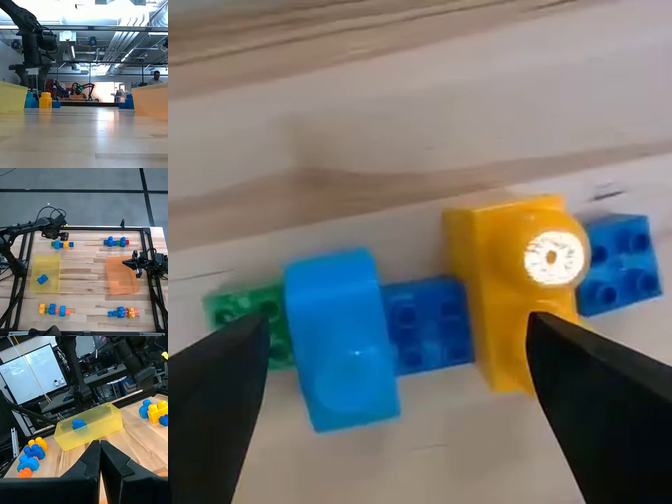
the yellow block located at <506, 286> offset left or right of the gripper (m; use signs: + is right) = +0.04
jaw alignment to the light blue block located at <342, 336> (m; use signs: + is right and down) = (-0.02, +0.02)
fingertips → the darker blue block located at <424, 322> (m) = 0.06
jaw tips to the light blue block located at <342, 336> forward along the gripper's pointing direction (m) = 0.03
